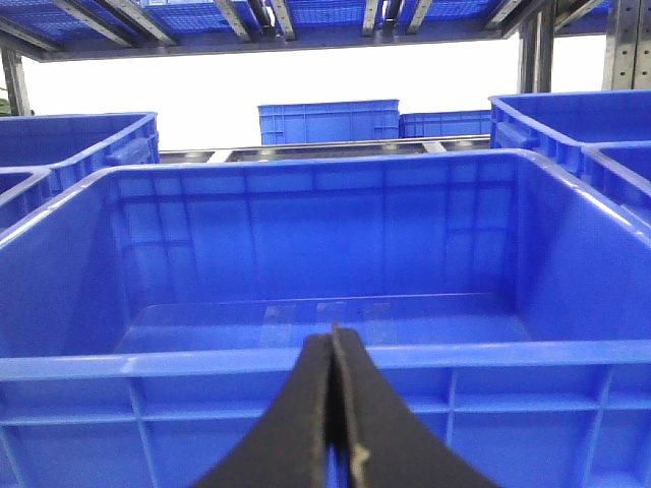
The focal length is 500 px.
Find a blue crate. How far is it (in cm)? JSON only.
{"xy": [371, 119], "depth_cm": 154.4}
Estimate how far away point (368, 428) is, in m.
0.075
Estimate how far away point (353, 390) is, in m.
0.085
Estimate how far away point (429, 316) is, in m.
0.520
